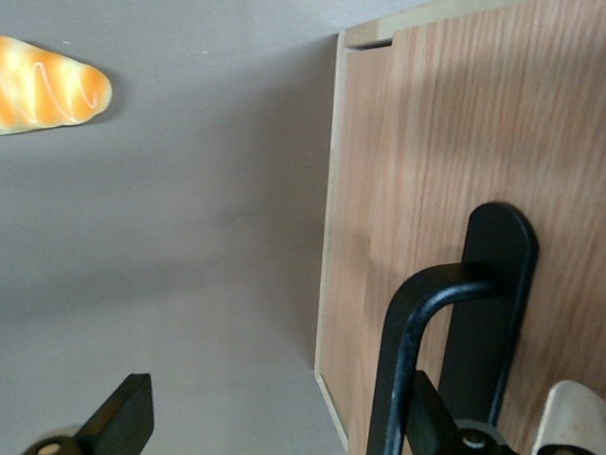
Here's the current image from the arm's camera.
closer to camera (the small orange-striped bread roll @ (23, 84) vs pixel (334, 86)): The small orange-striped bread roll @ (23, 84).
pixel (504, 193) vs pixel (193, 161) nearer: Pixel (504, 193).
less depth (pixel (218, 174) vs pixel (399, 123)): Pixel (399, 123).
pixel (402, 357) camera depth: 0.141 m.
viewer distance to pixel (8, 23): 0.293 m.
